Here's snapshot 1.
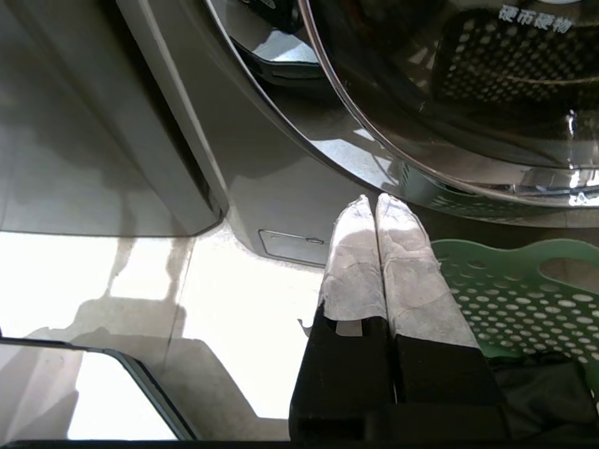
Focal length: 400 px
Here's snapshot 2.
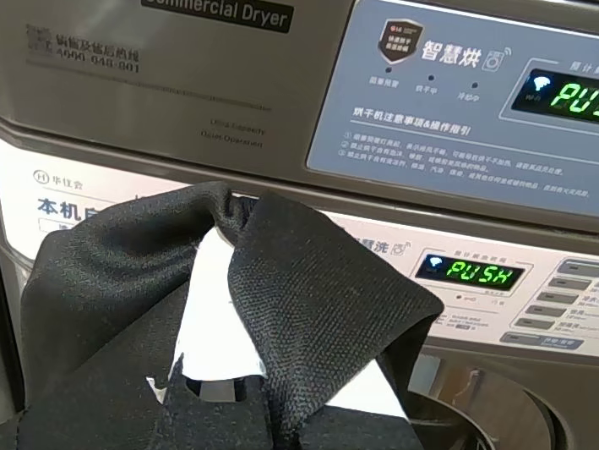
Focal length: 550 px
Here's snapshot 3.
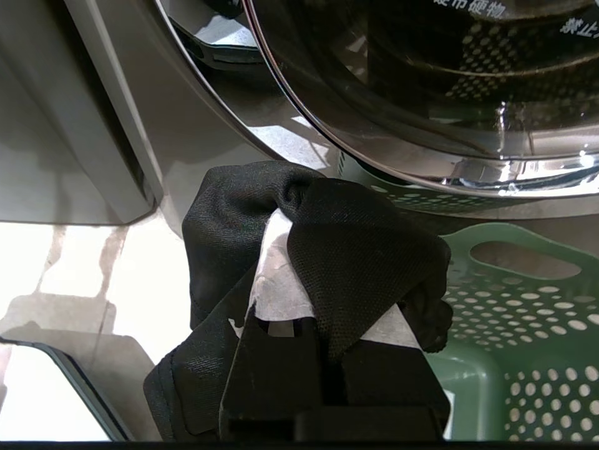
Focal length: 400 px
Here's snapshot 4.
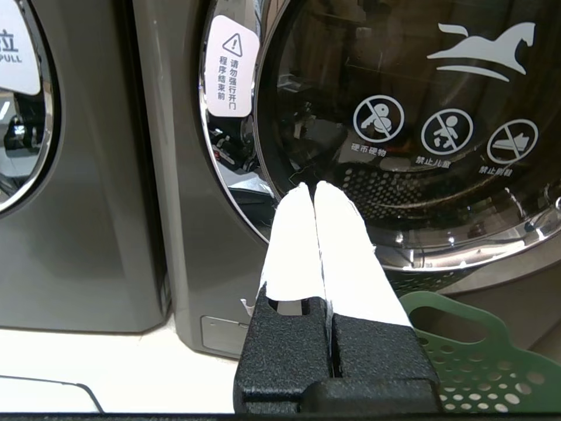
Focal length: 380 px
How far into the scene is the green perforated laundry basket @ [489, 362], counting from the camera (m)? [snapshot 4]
0.539 m.
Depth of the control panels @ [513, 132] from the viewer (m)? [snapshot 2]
0.324 m.
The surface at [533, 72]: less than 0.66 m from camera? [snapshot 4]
Yes.
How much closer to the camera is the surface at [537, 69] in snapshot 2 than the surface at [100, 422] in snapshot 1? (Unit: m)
0.080 m.
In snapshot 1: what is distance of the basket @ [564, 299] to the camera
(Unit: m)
0.439 m.
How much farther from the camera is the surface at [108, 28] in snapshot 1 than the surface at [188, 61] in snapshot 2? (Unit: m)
0.056 m.
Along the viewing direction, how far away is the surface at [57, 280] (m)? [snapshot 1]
0.707 m.
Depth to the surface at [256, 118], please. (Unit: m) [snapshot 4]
0.396 m.
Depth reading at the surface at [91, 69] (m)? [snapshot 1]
0.368 m.
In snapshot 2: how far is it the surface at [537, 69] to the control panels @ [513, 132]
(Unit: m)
0.036 m.
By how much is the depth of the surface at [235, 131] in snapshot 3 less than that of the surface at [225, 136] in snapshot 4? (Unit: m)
0.062 m.
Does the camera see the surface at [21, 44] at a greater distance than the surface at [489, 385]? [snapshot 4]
No.
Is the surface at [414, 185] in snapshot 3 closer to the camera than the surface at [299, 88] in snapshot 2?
No.
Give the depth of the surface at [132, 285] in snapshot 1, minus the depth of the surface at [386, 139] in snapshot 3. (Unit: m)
0.347 m.
